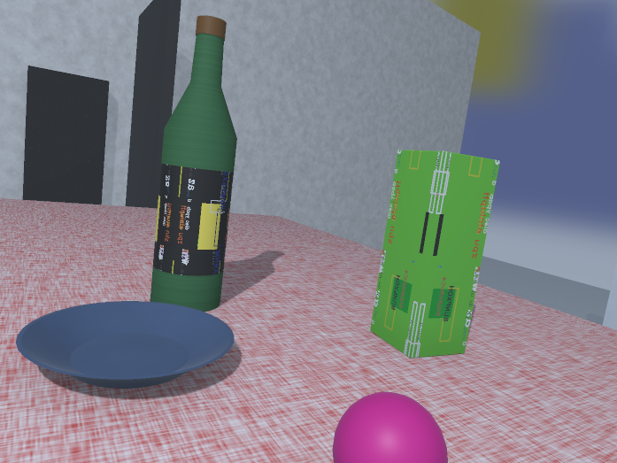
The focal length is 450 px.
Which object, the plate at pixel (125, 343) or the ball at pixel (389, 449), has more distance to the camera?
The plate is further away.
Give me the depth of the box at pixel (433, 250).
Maybe 41.7 cm.
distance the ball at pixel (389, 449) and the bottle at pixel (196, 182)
Approximately 32.6 cm.
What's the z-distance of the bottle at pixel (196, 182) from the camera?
Roughly 45.4 cm from the viewpoint.
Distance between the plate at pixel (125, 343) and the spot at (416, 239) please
The distance is about 27.2 cm.
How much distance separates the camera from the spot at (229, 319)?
Estimated at 47.1 cm.
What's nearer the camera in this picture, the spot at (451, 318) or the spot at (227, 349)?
That's the spot at (227, 349).
